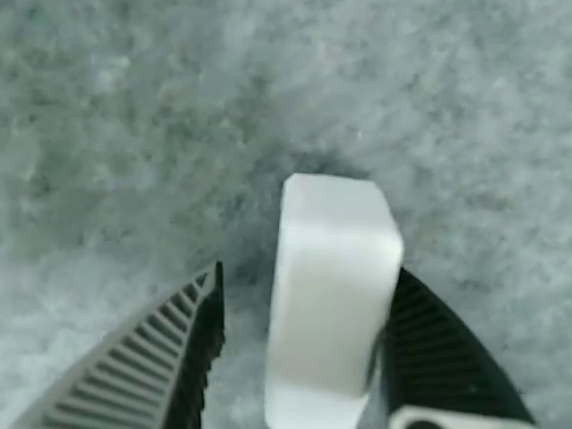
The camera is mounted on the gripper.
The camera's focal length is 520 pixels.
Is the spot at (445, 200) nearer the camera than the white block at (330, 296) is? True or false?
False.
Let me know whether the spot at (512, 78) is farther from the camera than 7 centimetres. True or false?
True.
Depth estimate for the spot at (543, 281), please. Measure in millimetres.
125 millimetres.
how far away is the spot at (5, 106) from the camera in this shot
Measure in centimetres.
11.1 centimetres.
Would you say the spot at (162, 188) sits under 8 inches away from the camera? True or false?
True.
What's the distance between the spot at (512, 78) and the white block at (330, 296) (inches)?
2.3 inches.
